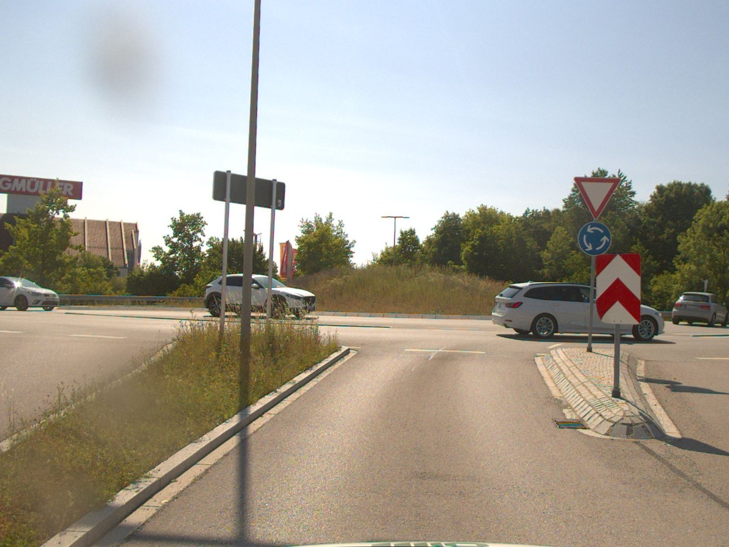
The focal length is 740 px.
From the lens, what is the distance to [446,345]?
15710 millimetres

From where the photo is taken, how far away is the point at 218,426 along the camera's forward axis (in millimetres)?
6997

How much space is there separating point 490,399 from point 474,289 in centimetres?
2793

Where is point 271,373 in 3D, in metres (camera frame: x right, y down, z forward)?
(-1.19, 1.22, 9.48)

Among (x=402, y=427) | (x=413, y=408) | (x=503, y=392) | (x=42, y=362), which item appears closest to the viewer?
(x=402, y=427)

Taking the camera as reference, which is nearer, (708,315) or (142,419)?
(142,419)

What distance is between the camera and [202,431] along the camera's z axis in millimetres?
6543

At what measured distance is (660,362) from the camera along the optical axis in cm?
1338

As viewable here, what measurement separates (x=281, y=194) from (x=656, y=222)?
224 feet

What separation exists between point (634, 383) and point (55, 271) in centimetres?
5755

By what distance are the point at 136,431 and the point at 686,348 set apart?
14.1 meters

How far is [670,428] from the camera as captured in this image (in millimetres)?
7412

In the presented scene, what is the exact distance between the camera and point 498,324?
1921 cm

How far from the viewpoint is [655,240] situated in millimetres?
74634

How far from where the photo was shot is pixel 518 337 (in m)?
19.0

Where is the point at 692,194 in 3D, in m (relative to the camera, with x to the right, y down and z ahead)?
(34.29, -7.87, 75.64)

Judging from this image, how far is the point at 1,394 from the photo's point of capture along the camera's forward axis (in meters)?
8.92

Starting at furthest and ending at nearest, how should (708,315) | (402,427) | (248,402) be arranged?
(708,315) → (248,402) → (402,427)

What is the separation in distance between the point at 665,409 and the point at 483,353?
6.23 meters

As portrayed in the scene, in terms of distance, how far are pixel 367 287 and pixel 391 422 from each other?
103ft

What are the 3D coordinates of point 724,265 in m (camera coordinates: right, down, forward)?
(26.98, -0.58, 54.29)

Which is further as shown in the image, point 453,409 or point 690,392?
point 690,392
